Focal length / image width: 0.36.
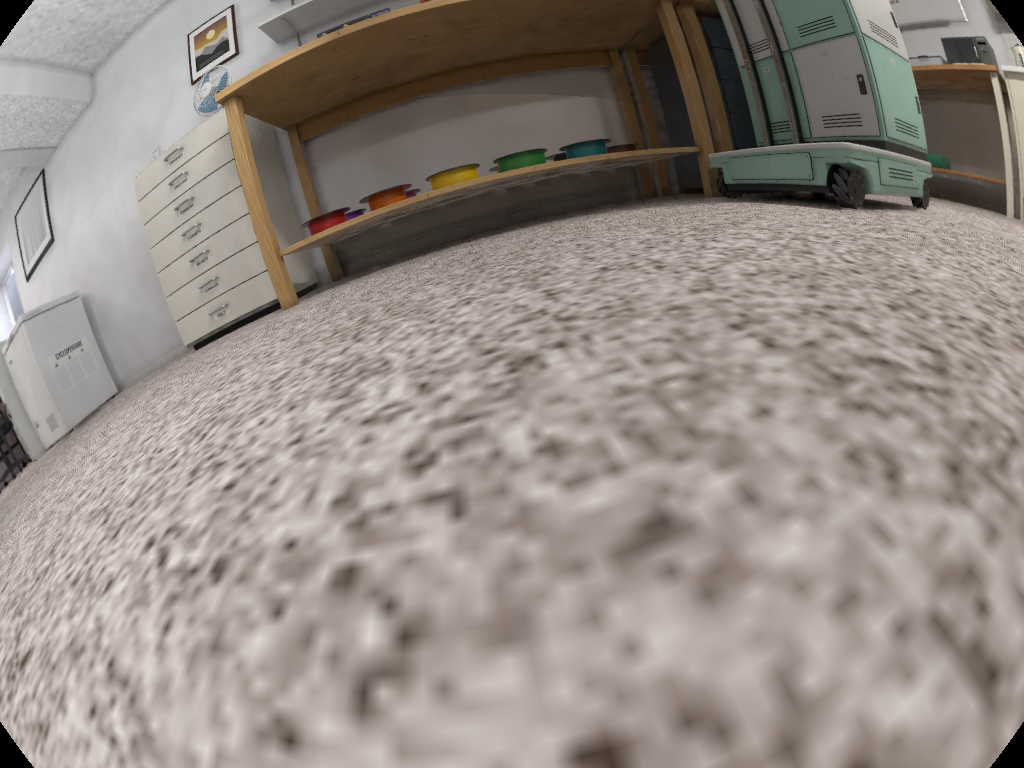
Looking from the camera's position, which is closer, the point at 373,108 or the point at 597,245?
the point at 597,245

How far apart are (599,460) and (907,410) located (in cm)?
11.9

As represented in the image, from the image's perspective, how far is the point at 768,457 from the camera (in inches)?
3.49

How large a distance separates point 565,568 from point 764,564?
1.85 inches

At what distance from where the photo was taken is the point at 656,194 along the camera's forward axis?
5.397 feet

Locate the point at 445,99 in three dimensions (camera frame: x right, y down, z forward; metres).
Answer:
(-0.309, -1.323, 1.345)

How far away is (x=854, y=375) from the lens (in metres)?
0.103

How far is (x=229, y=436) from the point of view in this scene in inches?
8.19

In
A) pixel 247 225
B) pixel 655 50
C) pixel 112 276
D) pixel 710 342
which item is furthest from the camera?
pixel 112 276

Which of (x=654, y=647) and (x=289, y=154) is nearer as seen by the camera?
(x=654, y=647)

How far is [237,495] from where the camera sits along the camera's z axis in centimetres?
13.9

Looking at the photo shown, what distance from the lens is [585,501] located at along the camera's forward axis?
9.7cm

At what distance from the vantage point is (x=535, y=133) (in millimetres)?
1471

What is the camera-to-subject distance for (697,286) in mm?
234

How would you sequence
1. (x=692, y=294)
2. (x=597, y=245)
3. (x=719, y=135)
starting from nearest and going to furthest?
1. (x=692, y=294)
2. (x=597, y=245)
3. (x=719, y=135)

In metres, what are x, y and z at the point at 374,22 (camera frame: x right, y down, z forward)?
(-0.423, -1.113, 0.689)

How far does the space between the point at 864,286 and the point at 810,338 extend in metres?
0.120

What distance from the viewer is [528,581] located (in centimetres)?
7.9

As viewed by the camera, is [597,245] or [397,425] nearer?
[397,425]

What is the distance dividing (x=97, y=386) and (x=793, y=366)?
10.524ft

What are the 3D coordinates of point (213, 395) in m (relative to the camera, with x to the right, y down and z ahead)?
(-0.352, 0.014, 0.337)

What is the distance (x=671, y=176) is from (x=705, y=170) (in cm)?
65.4

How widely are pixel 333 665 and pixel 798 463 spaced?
13.4 centimetres
